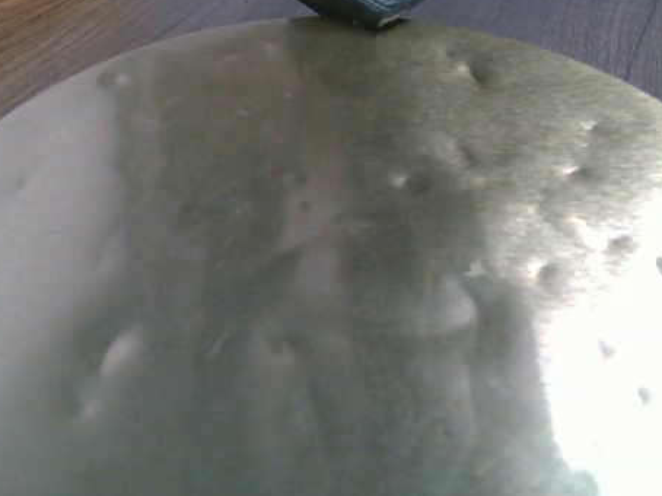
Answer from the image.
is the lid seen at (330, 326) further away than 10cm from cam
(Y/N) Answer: N.
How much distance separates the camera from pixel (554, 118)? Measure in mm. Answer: 68mm.
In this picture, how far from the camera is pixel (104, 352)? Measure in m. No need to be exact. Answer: 0.05m.
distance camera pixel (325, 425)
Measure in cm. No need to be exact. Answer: 5cm.
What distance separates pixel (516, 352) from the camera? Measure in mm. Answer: 50mm.
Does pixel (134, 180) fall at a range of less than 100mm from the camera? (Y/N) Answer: Y.
